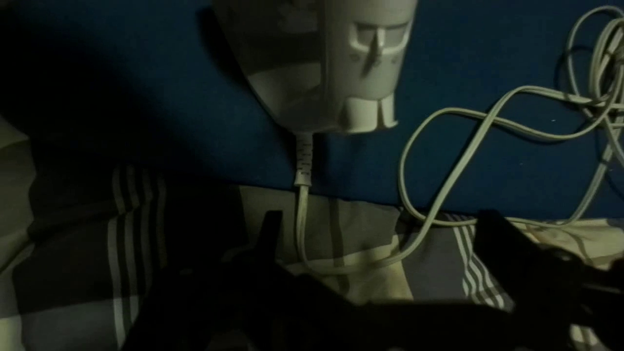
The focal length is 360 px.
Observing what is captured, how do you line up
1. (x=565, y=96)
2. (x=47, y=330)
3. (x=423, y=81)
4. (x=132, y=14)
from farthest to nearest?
(x=565, y=96)
(x=423, y=81)
(x=132, y=14)
(x=47, y=330)

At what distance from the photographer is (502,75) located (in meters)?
0.356

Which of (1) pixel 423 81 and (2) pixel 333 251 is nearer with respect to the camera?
(2) pixel 333 251

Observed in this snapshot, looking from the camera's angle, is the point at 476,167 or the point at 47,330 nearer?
the point at 47,330

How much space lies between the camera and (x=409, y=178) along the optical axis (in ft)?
1.053

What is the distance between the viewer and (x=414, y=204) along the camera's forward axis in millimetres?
318

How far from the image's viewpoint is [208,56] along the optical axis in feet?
0.953

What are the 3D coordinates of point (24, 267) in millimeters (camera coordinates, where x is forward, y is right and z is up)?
(249, -201, -62)

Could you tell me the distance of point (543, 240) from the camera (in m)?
0.337

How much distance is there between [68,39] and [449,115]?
0.322 m

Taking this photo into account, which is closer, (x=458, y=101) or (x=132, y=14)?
(x=132, y=14)

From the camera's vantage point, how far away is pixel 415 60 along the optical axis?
333 mm

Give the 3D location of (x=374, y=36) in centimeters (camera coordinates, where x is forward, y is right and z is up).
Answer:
(13.8, 2.3, 5.5)

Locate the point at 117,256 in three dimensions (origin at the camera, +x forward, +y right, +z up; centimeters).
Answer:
(25.8, -14.2, -5.6)

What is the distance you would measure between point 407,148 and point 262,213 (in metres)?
0.142

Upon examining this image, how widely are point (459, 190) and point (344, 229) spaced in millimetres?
117

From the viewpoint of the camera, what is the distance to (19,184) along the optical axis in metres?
0.273

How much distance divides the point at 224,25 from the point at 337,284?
22.1cm

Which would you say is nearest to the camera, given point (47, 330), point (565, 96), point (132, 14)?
point (47, 330)

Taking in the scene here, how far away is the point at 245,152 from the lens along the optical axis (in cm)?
28.9

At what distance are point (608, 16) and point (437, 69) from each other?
0.775 ft

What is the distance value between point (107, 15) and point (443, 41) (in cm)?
29.2

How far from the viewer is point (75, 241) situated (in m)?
0.259
